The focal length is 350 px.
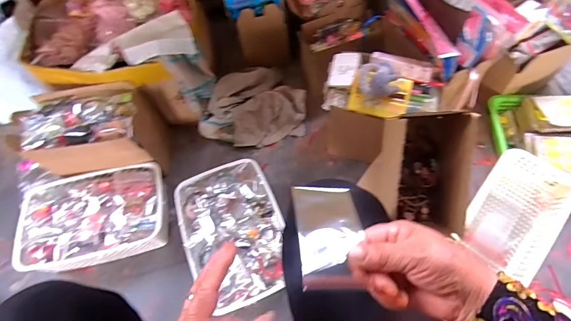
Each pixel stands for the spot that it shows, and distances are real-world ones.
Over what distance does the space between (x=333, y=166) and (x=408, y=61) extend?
1.021 ft

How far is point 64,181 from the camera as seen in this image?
85.2 centimetres

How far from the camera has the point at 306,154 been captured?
0.92 metres

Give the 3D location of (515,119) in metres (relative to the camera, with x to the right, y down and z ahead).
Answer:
(0.595, -0.107, 0.878)

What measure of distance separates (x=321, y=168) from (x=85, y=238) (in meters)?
0.55

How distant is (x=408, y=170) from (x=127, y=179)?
618 mm

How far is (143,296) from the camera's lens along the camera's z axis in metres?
0.90

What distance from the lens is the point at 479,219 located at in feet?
2.11

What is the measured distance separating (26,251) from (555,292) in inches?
43.58

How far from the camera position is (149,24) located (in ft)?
2.63

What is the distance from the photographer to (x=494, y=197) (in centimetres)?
64.6

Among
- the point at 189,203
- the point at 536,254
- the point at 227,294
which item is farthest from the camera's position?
the point at 189,203

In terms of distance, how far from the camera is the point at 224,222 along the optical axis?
743 mm

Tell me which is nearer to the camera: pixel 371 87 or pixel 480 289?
pixel 480 289

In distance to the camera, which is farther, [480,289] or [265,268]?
[265,268]

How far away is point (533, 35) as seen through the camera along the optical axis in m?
0.79

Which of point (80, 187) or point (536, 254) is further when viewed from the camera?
point (80, 187)

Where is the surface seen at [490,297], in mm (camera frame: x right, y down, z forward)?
(163, 108, 277)

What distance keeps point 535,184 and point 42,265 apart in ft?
3.20

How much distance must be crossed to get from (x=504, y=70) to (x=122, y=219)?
0.94 metres

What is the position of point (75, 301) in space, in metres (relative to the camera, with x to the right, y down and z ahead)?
(-0.222, 0.149, 0.395)

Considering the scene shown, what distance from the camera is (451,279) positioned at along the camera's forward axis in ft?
0.94

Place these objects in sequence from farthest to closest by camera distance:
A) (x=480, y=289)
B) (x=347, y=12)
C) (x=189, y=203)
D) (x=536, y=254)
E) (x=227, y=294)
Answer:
(x=347, y=12) > (x=189, y=203) > (x=227, y=294) > (x=536, y=254) > (x=480, y=289)
